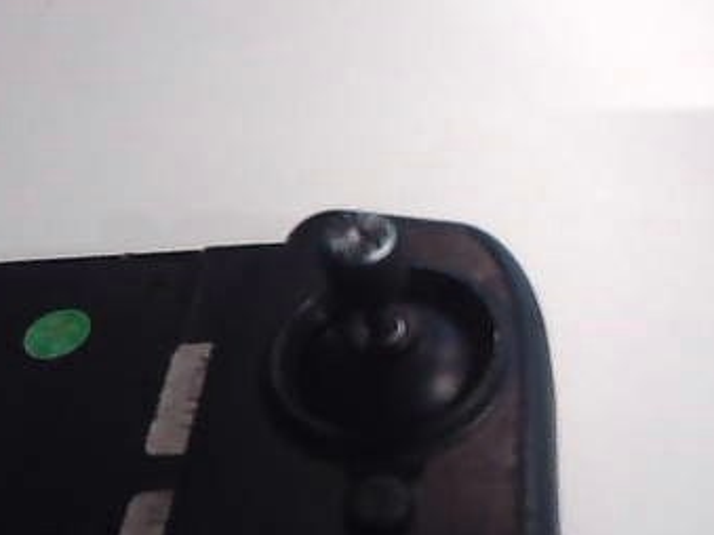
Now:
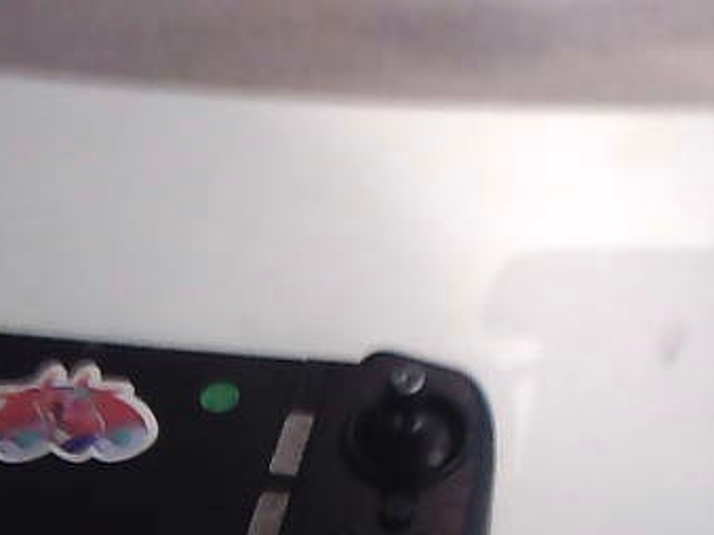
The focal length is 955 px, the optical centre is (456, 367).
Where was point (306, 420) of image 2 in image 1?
[202, 350]
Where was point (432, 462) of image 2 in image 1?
[438, 396]
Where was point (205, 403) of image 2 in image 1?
[31, 348]
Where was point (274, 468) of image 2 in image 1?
[154, 447]
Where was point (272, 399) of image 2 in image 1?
[148, 324]
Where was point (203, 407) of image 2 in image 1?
[27, 355]
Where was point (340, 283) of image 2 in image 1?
[263, 137]
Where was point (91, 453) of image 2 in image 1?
out of view
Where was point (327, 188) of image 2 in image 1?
[231, 6]
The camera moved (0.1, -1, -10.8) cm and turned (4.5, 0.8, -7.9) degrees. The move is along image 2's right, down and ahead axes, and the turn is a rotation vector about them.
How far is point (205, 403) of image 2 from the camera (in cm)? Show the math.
Same point in image 1: (31, 348)
Lens distortion: small
Without the rotation = (31, 348) rotated by (-4.5, -0.8, 7.9) degrees = (17, 363)
Shift in x = 17 - 205 = -188 px
Pixels from centre = 17 - 456 = -439 px
Depth = (focal length × move right - pixels from centre × move ahead) / shift = (955 × 0.1 - (-439) × (-10.8)) / (-188) = (95.5 - 4741.2) / (-188) = -4645.7 / (-188) = 24.7 cm
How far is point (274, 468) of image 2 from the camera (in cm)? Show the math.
Same point in image 1: (154, 447)
Lens distortion: small
Without the rotation = (154, 447) rotated by (-4.5, -0.8, 7.9) degrees = (123, 480)
Shift in x = 123 - 274 = -151 px
Pixels from centre = 123 - 456 = -333 px
Depth = (focal length × move right - pixels from centre × move ahead) / shift = (955 × 0.1 - (-333) × (-10.8)) / (-151) = (95.5 - 3596.4) / (-151) = -3500.9 / (-151) = 23.2 cm
